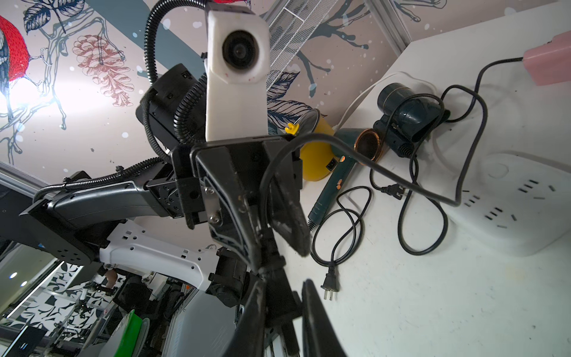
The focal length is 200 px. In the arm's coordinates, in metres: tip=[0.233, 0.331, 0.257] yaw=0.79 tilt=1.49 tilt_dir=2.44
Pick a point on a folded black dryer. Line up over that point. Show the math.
Folded black dryer: pixel (408, 118)
Spot straight below the gripper: (285, 290)
Gap right in the image: about 0.146 m
Gap up in the image: about 0.329 m
Image right, in the arm's axes = (cos(yaw), sin(yaw)) = (cos(0.79), sin(0.79)) = (0.704, 0.710)
Image up, in the arm's axes = (-sin(yaw), cos(yaw)) = (-0.710, 0.704)
Move = gap right * image right + gap up * image up = 0.146 * (0.704, 0.710) + 0.329 * (-0.710, 0.704) = (-0.131, 0.335) m
New position = tip + move = (0.233, 0.331) + (-0.131, 0.335) = (0.102, 0.666) m
Length of the move = sqrt((-0.131)^2 + 0.335^2) = 0.360 m
Lined up before moving (within 0.02 m)? 0.360 >= 0.02, so no
